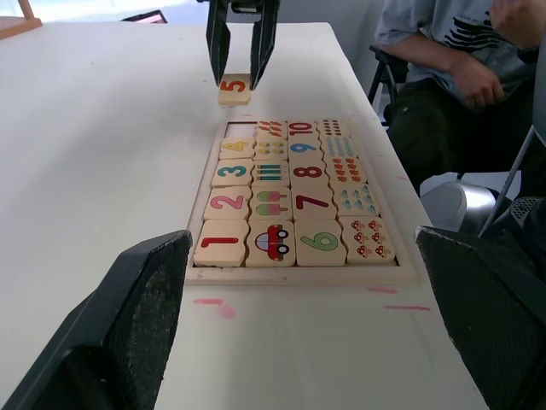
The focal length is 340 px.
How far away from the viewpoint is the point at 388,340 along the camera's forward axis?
0.15 metres

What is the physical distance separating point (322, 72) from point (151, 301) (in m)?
0.45

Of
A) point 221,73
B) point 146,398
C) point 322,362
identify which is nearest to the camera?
point 146,398

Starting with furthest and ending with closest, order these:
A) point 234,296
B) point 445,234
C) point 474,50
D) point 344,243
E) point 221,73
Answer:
point 474,50 > point 221,73 > point 344,243 > point 234,296 > point 445,234

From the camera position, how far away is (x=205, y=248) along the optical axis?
193mm

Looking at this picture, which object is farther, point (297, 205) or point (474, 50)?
point (474, 50)

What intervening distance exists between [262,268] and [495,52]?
3.030ft

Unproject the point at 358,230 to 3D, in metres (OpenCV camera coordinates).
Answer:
(0.052, 0.016, 0.206)

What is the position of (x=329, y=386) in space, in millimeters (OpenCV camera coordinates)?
(24, 76, 139)

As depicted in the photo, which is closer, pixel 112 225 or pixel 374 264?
pixel 374 264

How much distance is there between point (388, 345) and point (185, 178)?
18.0 centimetres

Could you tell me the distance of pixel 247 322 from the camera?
0.16 m

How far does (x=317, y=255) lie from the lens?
0.19 m

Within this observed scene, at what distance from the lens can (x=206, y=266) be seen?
0.618 feet

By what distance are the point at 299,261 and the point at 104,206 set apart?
5.55 inches

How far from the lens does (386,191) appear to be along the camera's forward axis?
0.24m

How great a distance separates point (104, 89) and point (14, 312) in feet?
1.04

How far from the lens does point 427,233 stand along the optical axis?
9.5 cm

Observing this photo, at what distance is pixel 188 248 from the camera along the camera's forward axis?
10.3cm

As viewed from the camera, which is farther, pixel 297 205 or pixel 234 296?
pixel 297 205

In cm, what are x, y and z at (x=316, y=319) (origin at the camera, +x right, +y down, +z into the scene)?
(2.1, 5.6, 16.3)

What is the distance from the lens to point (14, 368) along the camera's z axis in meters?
0.14

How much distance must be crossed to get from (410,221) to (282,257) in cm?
9.2
